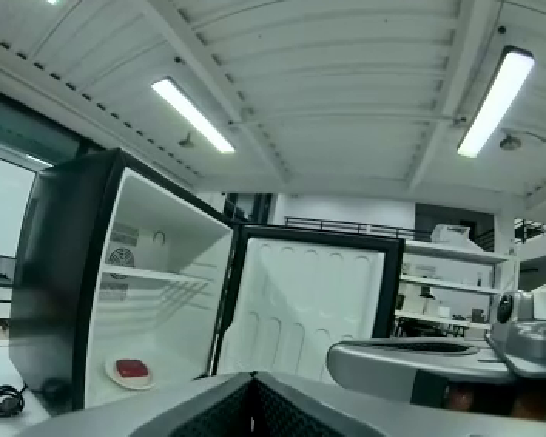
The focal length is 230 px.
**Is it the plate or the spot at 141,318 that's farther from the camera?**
The spot at 141,318 is deeper.

